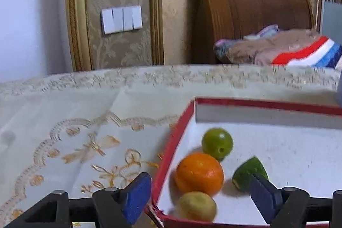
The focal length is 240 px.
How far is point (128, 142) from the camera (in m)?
0.287
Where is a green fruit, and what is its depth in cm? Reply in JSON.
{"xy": [216, 143], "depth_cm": 24.7}
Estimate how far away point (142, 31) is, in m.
0.908
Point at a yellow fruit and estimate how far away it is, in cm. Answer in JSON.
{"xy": [197, 206], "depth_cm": 17.2}
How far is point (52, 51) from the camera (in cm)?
72.6
